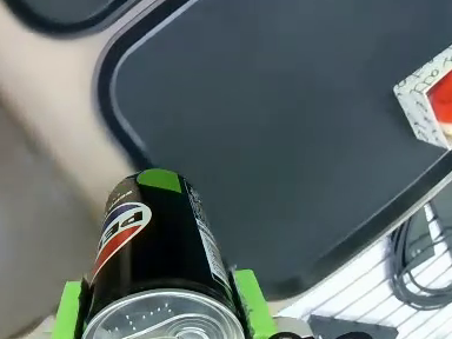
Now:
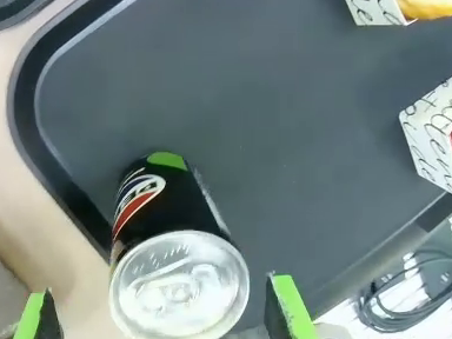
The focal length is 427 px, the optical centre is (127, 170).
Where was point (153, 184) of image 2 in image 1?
moved
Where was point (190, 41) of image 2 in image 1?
[224, 39]
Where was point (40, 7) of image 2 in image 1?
[115, 18]
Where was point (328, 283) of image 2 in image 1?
[350, 233]
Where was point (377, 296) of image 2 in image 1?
[408, 272]
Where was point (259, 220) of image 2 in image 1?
[287, 176]
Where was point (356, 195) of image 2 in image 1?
[365, 156]
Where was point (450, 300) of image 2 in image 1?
out of view
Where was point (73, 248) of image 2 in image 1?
hidden
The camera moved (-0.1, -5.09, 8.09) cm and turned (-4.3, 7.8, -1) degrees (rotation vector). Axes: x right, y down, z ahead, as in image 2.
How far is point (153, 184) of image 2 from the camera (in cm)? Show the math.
In image 1: it moved, so can't triangulate
Depth by eye ≈ 19.8 cm
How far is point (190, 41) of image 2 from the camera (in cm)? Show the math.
In image 1: (224, 39)
Lens distortion: too large to triangulate
Depth by eye ≈ 23.2 cm
